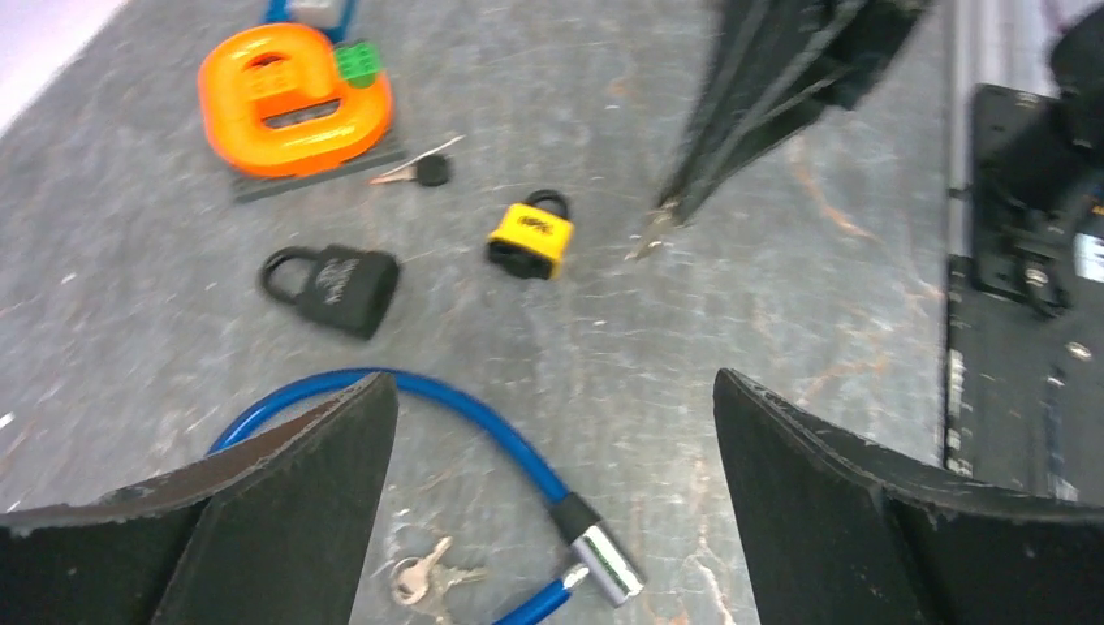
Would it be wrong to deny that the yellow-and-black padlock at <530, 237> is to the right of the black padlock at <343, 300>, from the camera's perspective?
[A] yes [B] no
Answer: A
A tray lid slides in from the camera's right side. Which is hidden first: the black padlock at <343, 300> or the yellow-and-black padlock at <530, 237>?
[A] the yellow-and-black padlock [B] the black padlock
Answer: A
